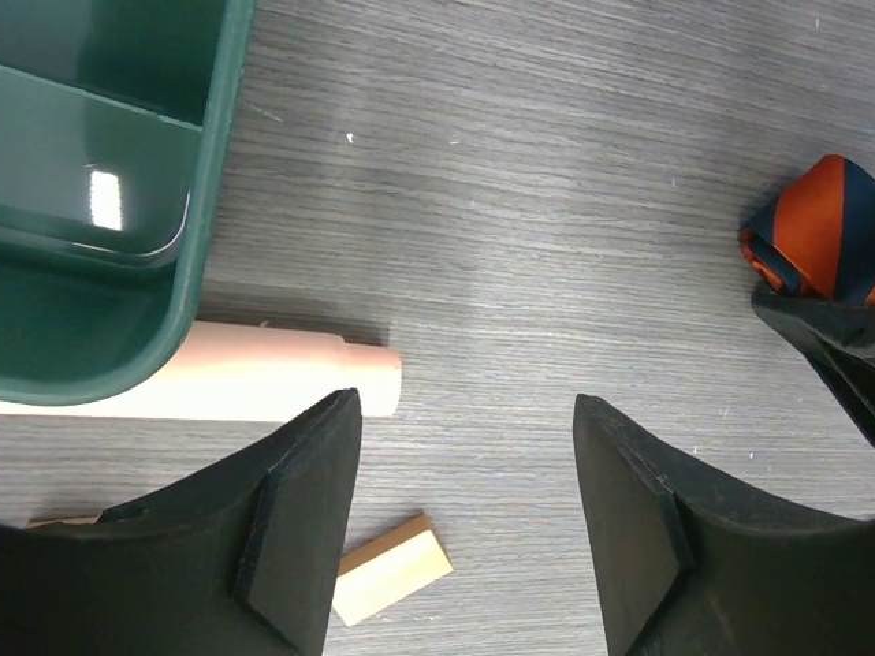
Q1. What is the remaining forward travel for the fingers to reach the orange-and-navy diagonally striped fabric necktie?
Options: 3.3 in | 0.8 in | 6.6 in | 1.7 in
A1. 3.3 in

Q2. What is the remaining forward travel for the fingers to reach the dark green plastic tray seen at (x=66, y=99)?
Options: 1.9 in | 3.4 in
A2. 3.4 in

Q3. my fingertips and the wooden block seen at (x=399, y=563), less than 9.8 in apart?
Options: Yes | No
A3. Yes

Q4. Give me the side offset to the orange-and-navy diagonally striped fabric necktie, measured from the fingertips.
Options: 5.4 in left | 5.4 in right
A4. 5.4 in right

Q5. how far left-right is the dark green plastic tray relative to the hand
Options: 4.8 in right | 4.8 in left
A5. 4.8 in left

